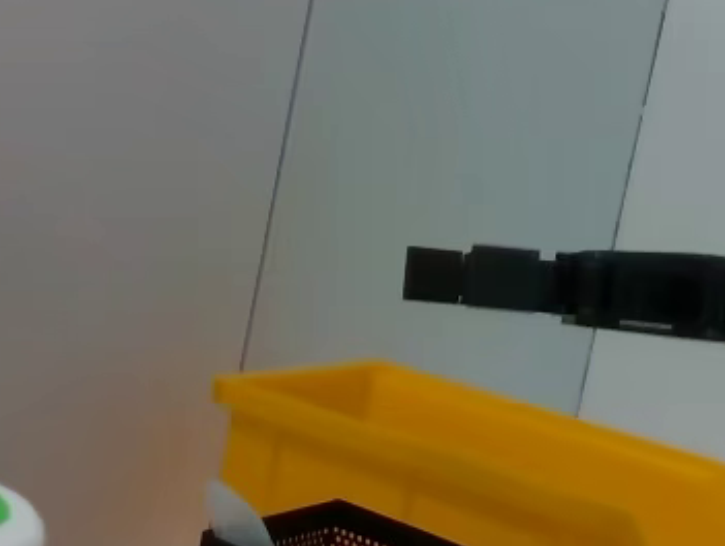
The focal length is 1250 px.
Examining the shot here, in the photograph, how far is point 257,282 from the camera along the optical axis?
623mm

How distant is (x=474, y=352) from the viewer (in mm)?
816

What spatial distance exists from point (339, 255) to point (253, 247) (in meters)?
0.072

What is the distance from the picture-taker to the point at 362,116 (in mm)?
664

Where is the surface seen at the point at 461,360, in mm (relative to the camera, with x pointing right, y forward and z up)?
(63, 805, -56)

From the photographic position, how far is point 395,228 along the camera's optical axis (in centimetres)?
71.1

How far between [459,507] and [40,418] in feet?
0.594

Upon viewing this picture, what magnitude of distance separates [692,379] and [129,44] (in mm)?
548

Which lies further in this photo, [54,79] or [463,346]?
[463,346]

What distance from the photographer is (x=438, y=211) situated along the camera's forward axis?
0.744 metres

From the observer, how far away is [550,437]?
58.3 cm

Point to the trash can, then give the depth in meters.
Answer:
[562,497], 0.444 meters

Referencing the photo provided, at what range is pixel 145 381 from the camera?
0.573 meters

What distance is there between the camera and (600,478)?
571mm

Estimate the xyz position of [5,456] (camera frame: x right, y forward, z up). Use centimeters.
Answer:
(-14.4, 51.6, -7.4)

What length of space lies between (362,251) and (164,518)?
0.181 meters

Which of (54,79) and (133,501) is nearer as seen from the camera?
(54,79)
